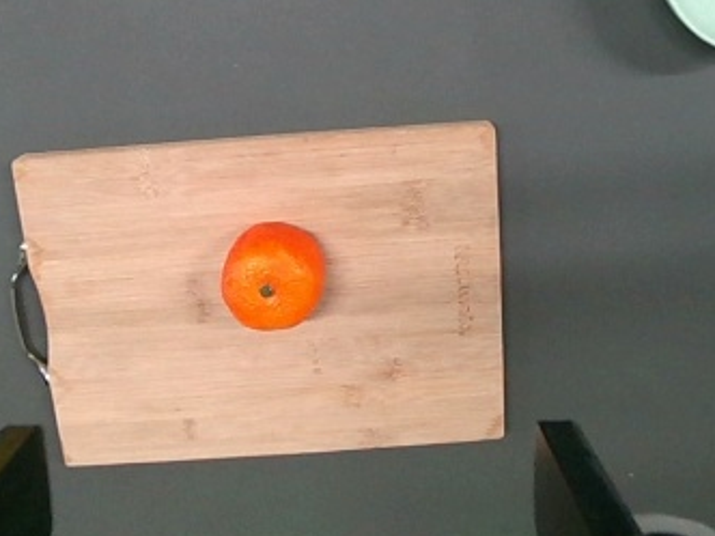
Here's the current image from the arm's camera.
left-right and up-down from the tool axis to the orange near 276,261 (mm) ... 35 to the left and 33 down
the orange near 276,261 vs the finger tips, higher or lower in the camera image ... higher
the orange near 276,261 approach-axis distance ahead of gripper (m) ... 0.364
